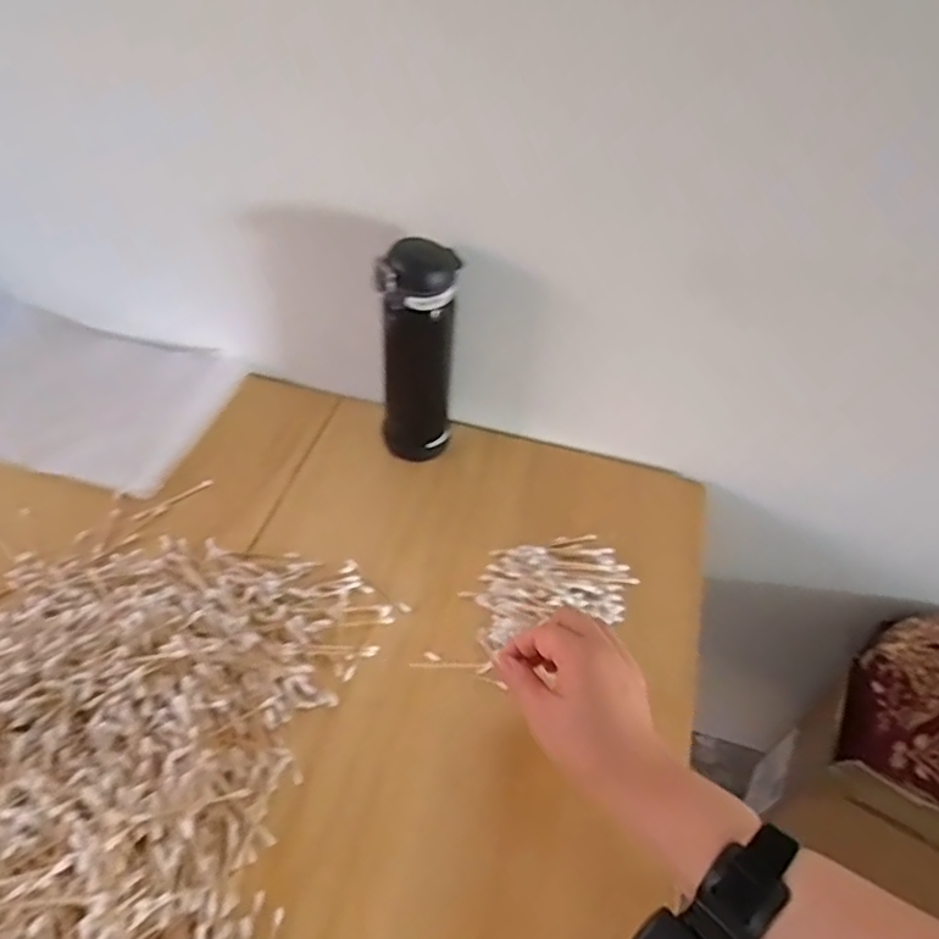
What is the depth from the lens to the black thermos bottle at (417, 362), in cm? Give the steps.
Opposite edges: (422, 238), (404, 459)
True size parallel to the image plane: about 19.8 cm
Apparent size = sqrt((422 - 404)^2 + (459 - 238)^2) = 222 px
Focal length: about 730 px
Depth = focal length * true size / apparent size = 730 * 19.8 / 222 = 65.1 cm
